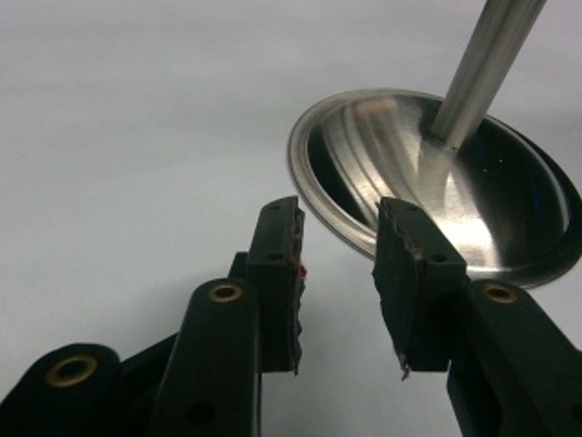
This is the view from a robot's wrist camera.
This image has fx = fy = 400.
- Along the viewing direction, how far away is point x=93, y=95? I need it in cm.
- That's 20.7 centimetres.
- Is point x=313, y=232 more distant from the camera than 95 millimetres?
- yes
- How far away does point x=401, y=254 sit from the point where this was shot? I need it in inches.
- The camera is 3.3 inches from point x=401, y=254.
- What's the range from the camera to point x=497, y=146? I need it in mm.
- The camera is 201 millimetres from point x=497, y=146.
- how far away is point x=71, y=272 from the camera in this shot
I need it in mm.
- Roughly 135 millimetres.
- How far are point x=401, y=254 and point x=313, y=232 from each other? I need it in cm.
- Estimated: 7.8 centimetres.
